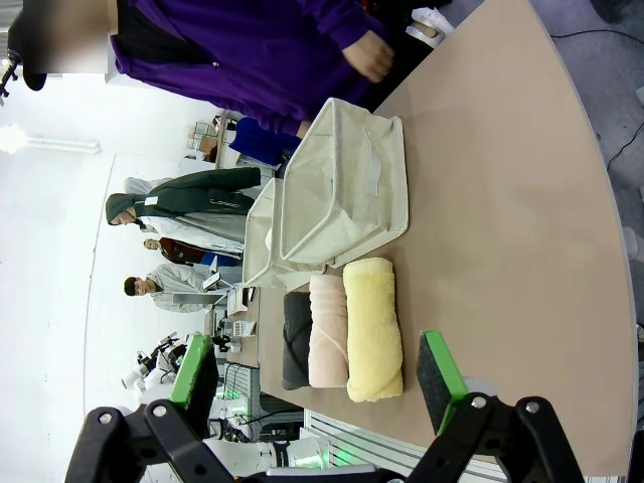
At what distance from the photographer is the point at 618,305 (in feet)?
0.791

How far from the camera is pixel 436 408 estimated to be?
0.356 ft

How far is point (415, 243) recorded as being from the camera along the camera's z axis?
1.750 feet

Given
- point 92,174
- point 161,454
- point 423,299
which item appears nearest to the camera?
point 161,454

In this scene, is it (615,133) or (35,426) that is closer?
(615,133)

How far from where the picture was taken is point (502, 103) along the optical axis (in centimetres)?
38.9

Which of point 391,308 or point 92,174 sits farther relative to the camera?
point 92,174

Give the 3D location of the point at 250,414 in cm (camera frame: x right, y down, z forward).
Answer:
(-44.2, 100.1, 201.3)

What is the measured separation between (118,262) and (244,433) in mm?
3611

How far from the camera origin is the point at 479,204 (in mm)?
420

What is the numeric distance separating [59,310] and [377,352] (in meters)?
4.992

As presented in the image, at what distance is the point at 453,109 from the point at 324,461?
998 mm

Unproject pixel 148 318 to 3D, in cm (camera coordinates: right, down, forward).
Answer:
(-233.8, 93.5, 441.9)

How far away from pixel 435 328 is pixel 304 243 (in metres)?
0.270

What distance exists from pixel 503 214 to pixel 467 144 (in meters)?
0.120

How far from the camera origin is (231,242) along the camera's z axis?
7.478 feet

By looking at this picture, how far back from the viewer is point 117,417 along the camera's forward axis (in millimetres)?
82

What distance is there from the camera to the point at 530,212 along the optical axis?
13.69 inches

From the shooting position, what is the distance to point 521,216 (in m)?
0.358

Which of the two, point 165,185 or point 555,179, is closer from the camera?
point 555,179

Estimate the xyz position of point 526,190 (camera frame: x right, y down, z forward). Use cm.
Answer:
(22.4, -6.4, 35.4)

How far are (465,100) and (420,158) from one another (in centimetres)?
12.2

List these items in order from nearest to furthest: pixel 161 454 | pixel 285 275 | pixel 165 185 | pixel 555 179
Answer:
pixel 161 454 → pixel 555 179 → pixel 285 275 → pixel 165 185
